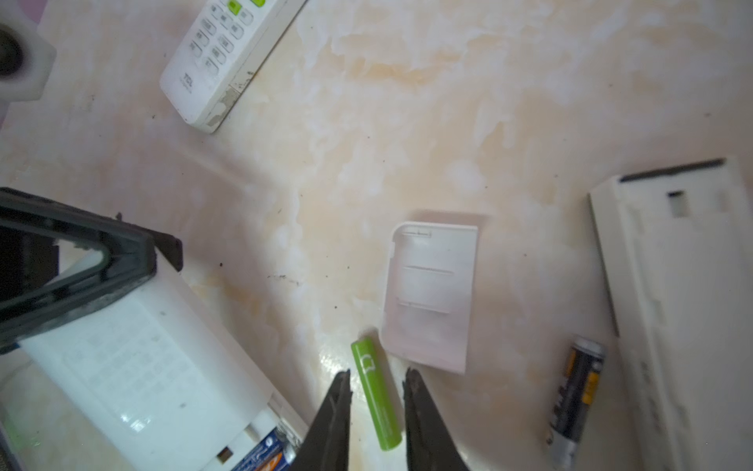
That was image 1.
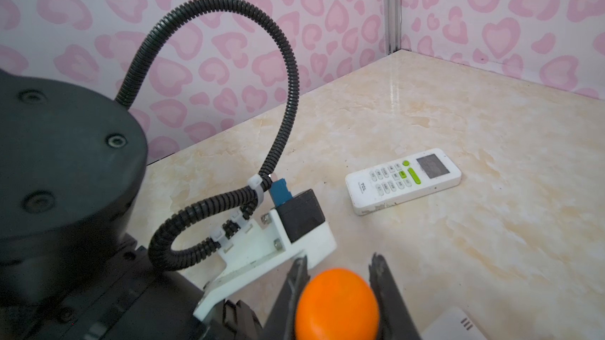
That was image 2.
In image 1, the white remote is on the left.
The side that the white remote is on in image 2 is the right.
